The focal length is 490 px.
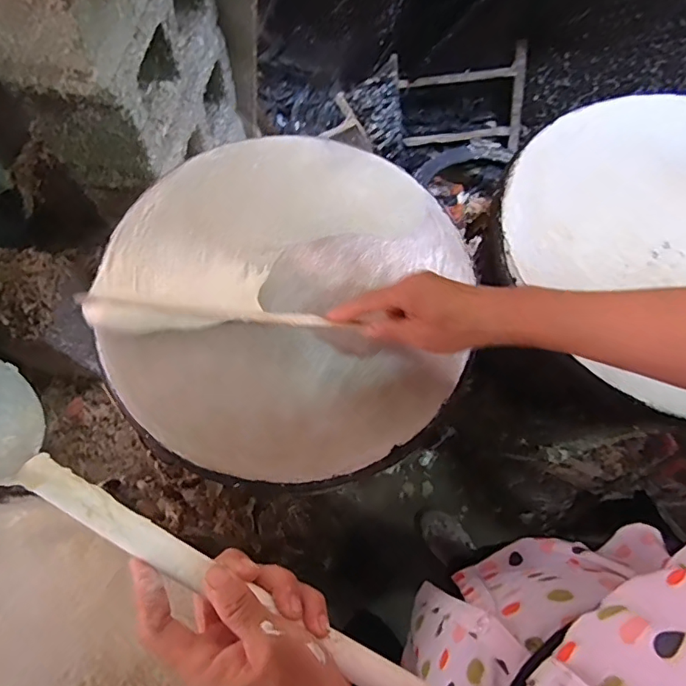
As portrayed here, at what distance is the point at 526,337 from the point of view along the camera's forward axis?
1.213ft

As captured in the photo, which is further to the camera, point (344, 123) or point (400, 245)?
point (344, 123)

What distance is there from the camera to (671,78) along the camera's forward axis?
134.6 cm

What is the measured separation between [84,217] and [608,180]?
1.21 metres

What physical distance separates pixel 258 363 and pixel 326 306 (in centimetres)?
8.8

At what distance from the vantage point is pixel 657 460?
0.87m

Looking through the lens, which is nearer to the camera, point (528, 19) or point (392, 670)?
point (392, 670)

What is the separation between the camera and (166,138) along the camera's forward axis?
0.82 meters

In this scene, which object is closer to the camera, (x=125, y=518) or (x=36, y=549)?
(x=125, y=518)

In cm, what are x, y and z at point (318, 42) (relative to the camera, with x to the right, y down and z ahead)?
(-8.1, -91.9, 151.5)

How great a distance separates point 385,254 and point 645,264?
25.8 cm

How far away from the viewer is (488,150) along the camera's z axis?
5.185 ft

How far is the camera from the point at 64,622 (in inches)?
14.72

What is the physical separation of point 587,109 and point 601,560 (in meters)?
0.49

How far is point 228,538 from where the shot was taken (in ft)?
2.72

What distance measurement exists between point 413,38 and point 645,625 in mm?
1441

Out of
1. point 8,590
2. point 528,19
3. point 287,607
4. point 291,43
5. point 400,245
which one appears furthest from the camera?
point 291,43

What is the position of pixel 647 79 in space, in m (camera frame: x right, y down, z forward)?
(0.796, -0.694, 1.369)

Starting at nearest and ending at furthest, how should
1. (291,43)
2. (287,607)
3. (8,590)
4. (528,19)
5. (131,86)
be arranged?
(287,607)
(8,590)
(131,86)
(528,19)
(291,43)

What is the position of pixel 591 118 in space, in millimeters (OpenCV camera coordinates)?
(281, -256, 588)

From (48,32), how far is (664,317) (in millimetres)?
693

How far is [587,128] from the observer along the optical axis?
0.58 m

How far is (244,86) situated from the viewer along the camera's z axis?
3.467 feet
